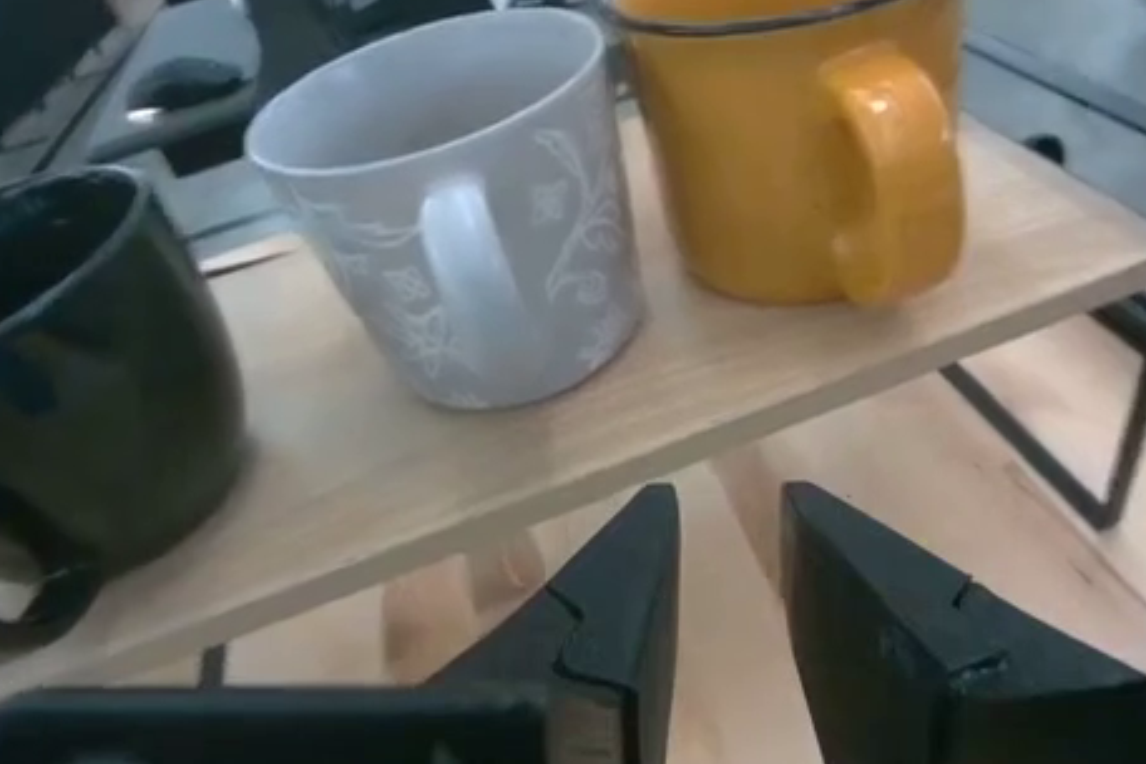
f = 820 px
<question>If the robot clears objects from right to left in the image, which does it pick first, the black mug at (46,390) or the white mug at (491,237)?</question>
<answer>the white mug</answer>
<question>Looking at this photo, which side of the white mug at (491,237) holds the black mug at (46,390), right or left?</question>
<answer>left</answer>
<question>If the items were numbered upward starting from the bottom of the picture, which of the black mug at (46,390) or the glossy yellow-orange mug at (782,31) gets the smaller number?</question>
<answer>the black mug</answer>
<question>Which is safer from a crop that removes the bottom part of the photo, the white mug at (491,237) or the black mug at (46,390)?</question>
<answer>the white mug</answer>
